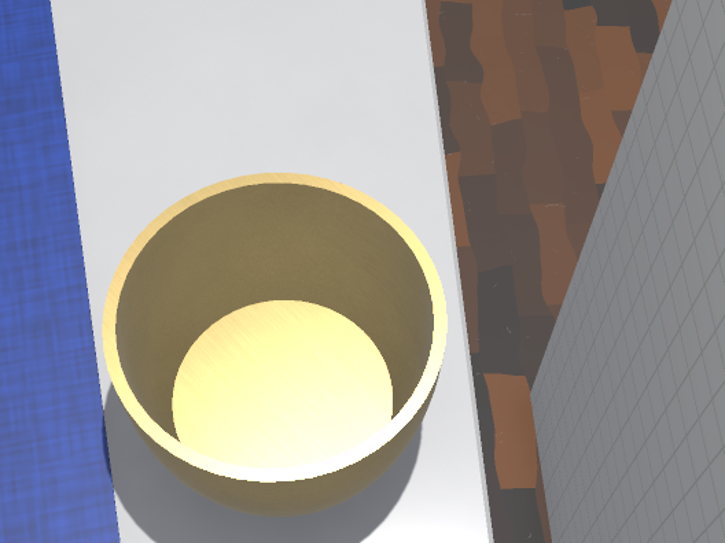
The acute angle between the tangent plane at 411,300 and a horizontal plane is 85 deg.
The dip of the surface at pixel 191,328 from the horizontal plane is 71 deg.
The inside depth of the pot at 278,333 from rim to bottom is 6.7 cm.
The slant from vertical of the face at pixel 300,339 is 90 deg.
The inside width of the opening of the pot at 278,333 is 10.2 cm.
